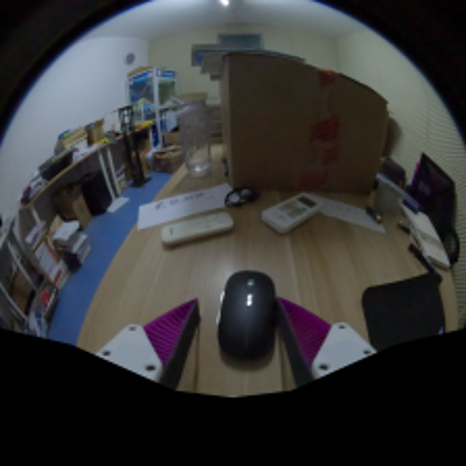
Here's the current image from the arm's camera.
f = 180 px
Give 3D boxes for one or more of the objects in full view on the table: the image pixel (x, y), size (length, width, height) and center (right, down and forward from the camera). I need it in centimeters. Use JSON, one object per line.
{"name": "black computer mouse", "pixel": [248, 304], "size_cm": [8.2, 5.2, 4.5], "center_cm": [1.4, 8.4, 16.3]}

